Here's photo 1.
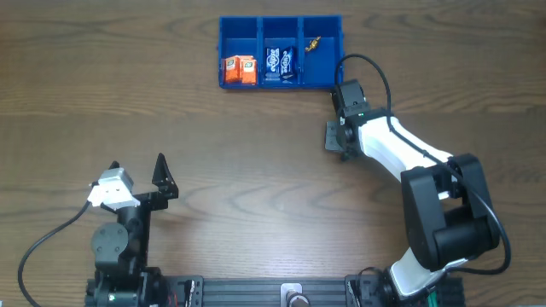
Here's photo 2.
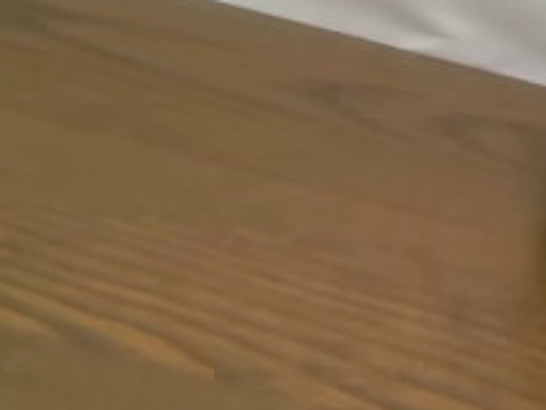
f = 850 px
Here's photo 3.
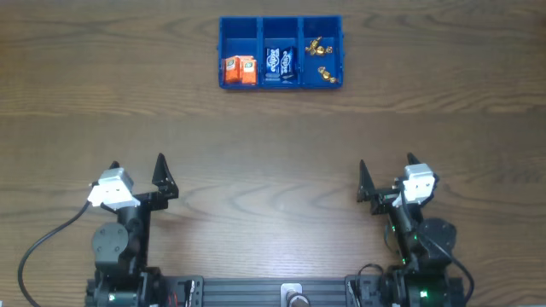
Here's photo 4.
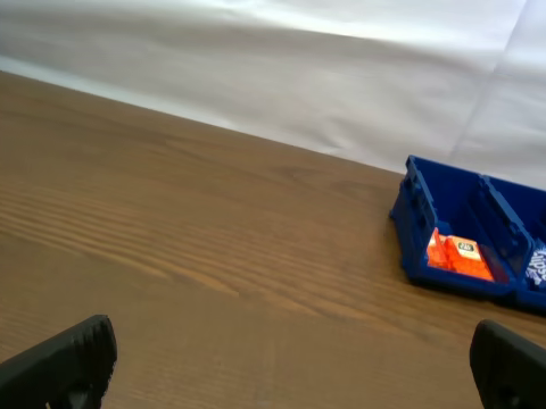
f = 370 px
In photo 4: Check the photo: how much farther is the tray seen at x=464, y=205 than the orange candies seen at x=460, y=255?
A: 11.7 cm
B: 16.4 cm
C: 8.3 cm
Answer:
C
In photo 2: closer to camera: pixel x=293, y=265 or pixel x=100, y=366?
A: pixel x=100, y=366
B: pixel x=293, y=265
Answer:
A
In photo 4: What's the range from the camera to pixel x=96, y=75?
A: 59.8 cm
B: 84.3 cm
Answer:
A
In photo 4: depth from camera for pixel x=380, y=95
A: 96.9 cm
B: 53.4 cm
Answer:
B
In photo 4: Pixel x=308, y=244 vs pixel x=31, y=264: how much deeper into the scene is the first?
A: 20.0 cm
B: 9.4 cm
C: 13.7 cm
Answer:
B
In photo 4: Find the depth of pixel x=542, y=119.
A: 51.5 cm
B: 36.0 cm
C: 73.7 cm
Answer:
A
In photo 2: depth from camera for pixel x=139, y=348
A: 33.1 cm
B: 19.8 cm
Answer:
A
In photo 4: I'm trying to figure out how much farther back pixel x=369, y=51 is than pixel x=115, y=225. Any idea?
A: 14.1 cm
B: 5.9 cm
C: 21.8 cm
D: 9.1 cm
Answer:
A
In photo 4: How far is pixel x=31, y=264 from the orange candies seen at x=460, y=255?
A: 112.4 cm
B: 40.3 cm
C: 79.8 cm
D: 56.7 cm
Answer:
B
